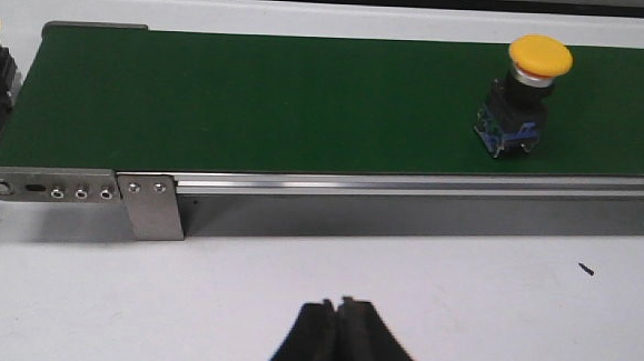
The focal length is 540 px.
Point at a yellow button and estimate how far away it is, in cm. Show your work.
Location: (538, 54)
Opposite edges: (511, 56), (571, 56)
Size in the image = 571 - 511 = 60 px
Actual size ≈ 3.7 cm
Depth = focal length · actual size / size in the image = 540 · 3.7 / 60 = 33.3 cm
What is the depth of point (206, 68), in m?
0.408
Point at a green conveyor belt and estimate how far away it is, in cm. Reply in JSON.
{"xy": [120, 99], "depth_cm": 37.9}
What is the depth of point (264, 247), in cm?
39.7
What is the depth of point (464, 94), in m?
0.417
